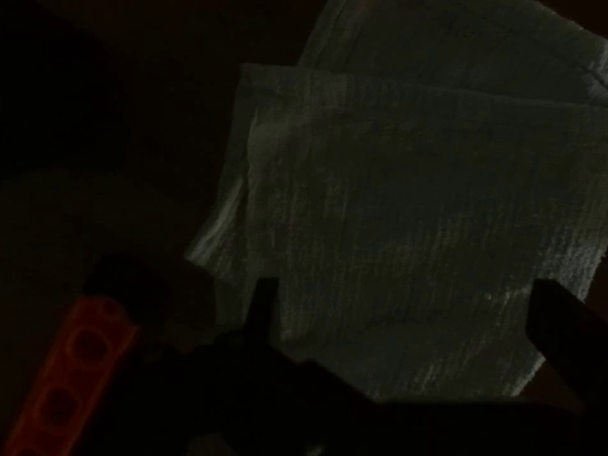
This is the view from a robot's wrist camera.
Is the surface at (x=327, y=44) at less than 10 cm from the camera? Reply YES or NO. NO
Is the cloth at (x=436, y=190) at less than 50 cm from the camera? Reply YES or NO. YES
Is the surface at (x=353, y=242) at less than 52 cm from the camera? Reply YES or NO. YES
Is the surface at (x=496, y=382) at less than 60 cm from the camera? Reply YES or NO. YES
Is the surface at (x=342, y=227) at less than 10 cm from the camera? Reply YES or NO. NO
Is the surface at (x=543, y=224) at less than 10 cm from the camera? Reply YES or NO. NO
